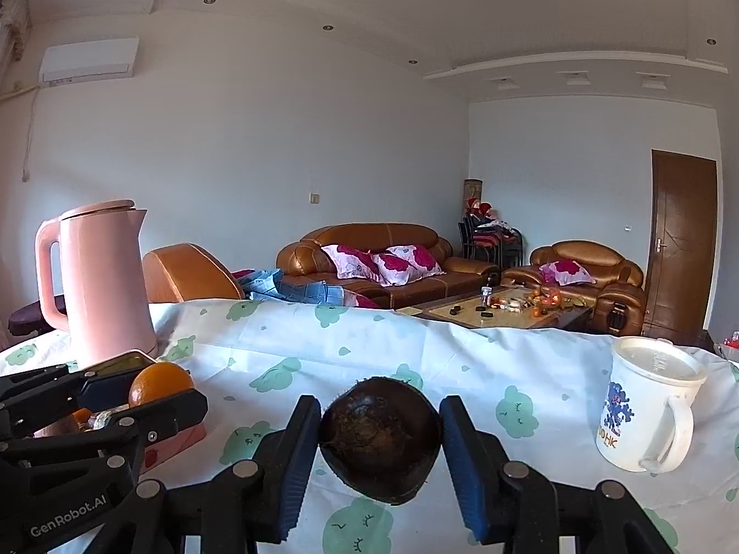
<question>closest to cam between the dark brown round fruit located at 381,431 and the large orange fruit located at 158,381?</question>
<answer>the dark brown round fruit</answer>
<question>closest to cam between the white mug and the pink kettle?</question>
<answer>the white mug</answer>
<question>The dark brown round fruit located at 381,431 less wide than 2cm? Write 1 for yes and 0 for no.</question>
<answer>0</answer>
